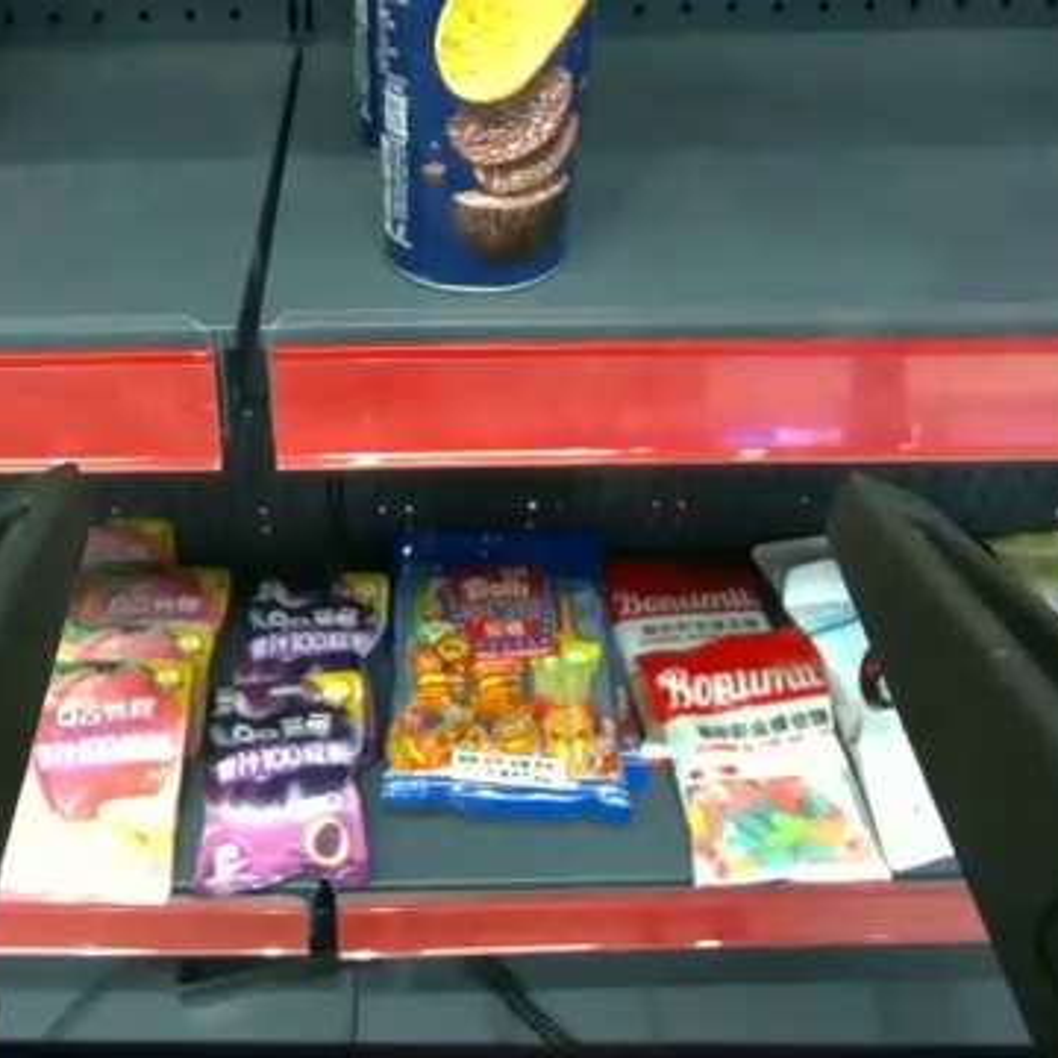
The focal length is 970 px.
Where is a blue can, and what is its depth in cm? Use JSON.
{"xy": [483, 57], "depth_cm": 27.7}
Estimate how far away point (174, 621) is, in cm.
72.6
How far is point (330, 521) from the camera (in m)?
0.765
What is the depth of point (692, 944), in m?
0.628
